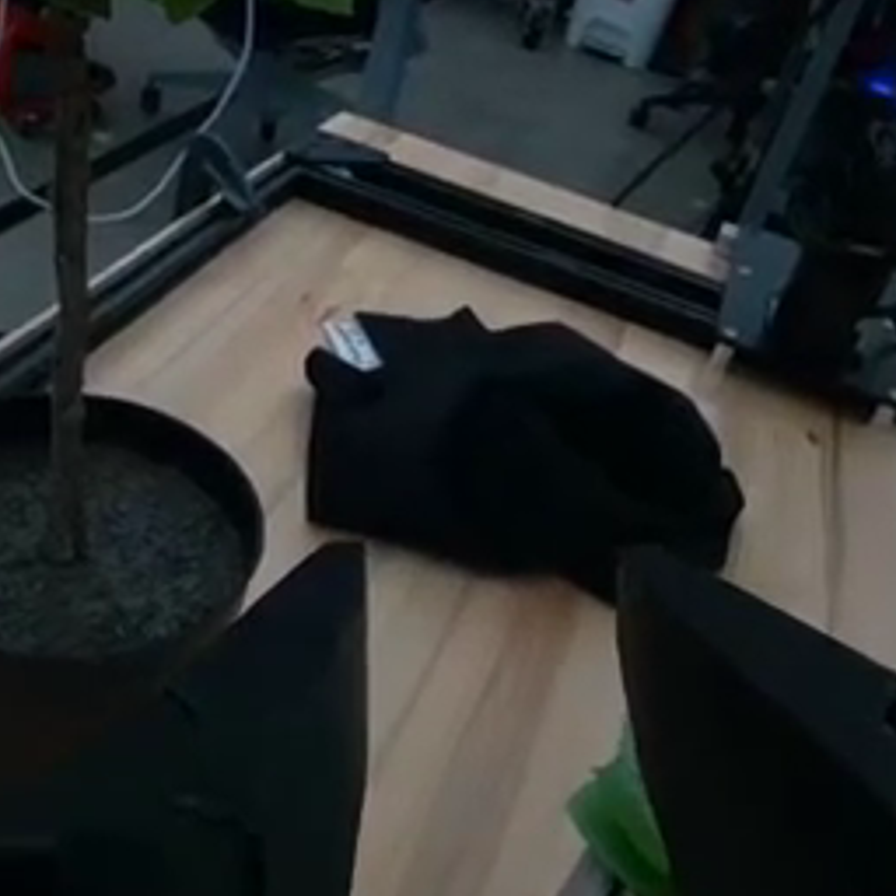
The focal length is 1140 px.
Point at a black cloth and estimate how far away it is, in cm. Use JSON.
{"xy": [516, 456], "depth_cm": 50.6}
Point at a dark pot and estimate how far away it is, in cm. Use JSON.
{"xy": [12, 712], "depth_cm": 31.5}
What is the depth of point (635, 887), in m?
0.24
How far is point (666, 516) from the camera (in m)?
0.53
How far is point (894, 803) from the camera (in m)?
0.06
